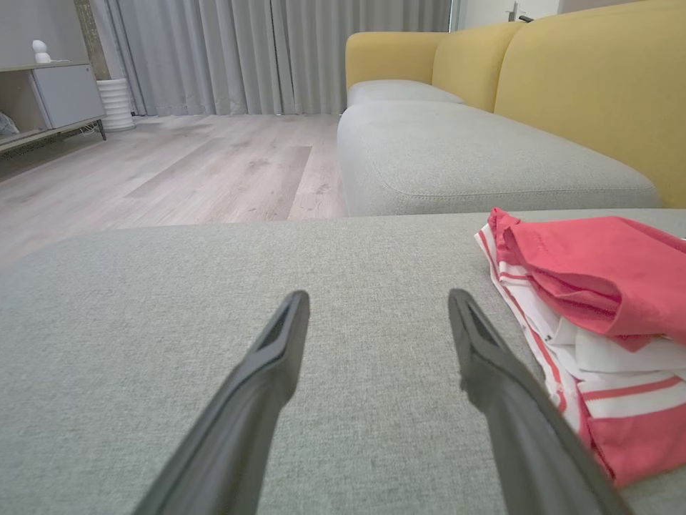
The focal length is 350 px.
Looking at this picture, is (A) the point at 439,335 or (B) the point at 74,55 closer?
(A) the point at 439,335

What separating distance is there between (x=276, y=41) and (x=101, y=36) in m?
1.36

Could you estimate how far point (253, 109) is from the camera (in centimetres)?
343.0

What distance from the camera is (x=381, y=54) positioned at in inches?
96.66

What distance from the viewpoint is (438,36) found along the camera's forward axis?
2404 millimetres

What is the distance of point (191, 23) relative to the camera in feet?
10.18

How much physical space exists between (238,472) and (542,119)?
1.31m

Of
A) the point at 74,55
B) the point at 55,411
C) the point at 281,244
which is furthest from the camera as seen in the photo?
the point at 74,55

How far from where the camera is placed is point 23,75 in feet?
6.35

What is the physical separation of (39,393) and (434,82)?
8.737ft

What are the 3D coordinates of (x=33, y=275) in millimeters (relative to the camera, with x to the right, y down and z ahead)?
(-269, 16, 318)

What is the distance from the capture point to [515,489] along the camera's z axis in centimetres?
6.1

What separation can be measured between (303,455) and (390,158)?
63.0 cm

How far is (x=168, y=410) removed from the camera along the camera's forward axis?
17.5 centimetres

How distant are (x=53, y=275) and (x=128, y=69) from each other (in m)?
3.78

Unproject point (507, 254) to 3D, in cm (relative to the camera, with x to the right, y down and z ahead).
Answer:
(11.2, -0.2, 22.9)

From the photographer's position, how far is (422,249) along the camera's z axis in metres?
0.30

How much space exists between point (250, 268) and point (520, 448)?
25.4 centimetres

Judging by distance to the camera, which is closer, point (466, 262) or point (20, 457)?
point (20, 457)

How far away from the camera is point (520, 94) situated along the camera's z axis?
122.9cm

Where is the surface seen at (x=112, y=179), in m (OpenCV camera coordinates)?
(-1.100, -0.374, 1.765)

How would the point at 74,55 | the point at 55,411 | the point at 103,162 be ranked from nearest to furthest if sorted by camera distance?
the point at 55,411, the point at 103,162, the point at 74,55
